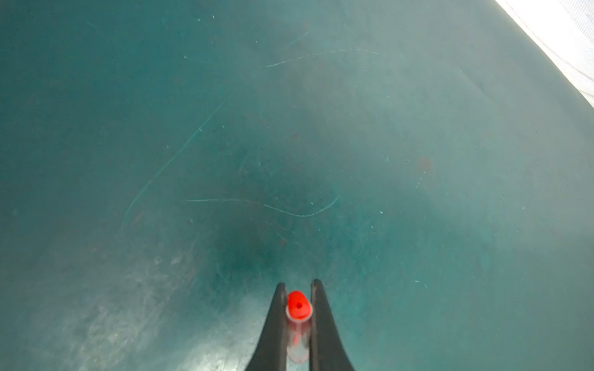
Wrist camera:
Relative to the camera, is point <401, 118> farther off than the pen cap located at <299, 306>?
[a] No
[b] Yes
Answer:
b
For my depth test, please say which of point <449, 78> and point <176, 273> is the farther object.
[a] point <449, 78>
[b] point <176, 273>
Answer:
a
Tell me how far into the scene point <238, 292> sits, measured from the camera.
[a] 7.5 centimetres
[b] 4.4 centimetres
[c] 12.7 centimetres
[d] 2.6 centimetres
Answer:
c
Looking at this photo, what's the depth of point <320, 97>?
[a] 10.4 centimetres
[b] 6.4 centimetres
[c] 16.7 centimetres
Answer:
c
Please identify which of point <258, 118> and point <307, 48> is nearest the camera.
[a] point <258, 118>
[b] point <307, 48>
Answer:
a
